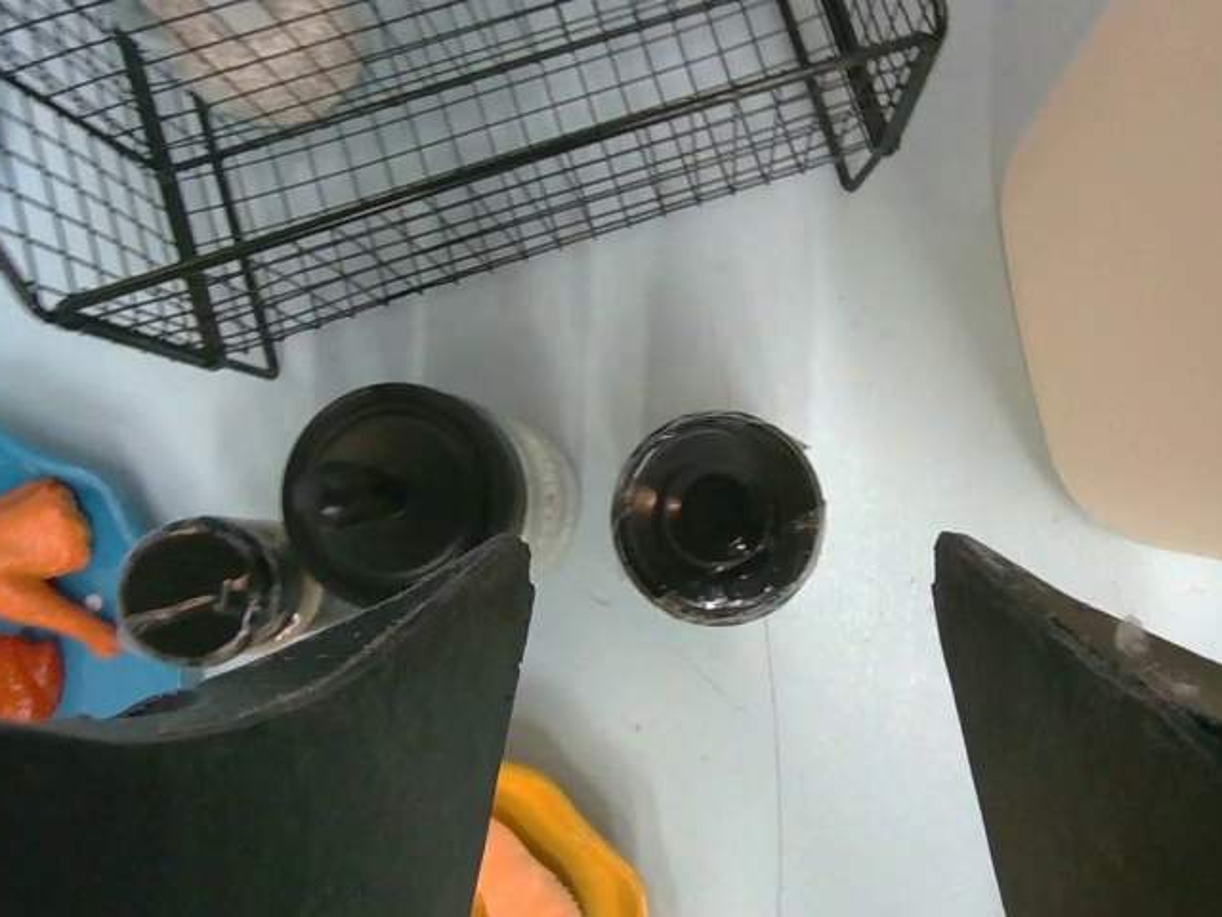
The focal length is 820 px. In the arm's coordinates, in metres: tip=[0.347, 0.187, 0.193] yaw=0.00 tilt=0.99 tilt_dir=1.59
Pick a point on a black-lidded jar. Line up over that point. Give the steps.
Black-lidded jar: pixel (718, 495)
Going straight down, the gripper lands at: (741, 554)
Gap right in the image ≈ -0.006 m
Gap up in the image ≈ 0.015 m
Image right, in the arm's axes = (cos(yaw), sin(yaw)) = (cos(0.00), sin(0.00)) = (1.000, 0.000)
Image up, in the arm's axes = (-sin(yaw), cos(yaw)) = (0.000, 1.000)
Move = gap right * image right + gap up * image up = -0.006 * (1.000, 0.000) + 0.015 * (0.000, 1.000) = (-0.006, 0.015) m
Goal = tip + move = (0.347, 0.187) + (-0.006, 0.015) = (0.341, 0.202) m
Distance to move = sqrt((-0.006)^2 + 0.015^2) = 0.016 m
Lined up before moving (within 0.02 m)? 0.016 < 0.02, so yes
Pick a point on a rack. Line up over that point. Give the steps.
Rack: pixel (296, 230)
Going straight down, the gripper lands at: (741, 554)
Gap right in the image ≈ -0.117 m
Gap up in the image ≈ 0.084 m
Image right, in the arm's axes = (cos(yaw), sin(yaw)) = (cos(0.00), sin(0.00)) = (1.000, 0.000)
Image up, in the arm's axes = (-sin(yaw), cos(yaw)) = (0.000, 1.000)
Move = gap right * image right + gap up * image up = -0.117 * (1.000, 0.000) + 0.084 * (0.000, 1.000) = (-0.117, 0.084) m
Goal = tip + move = (0.347, 0.187) + (-0.117, 0.084) = (0.230, 0.271) m
Distance to move = sqrt((-0.117)^2 + 0.084^2) = 0.144 m
Lined up before moving (within 0.02 m)? 0.144 >= 0.02, so no
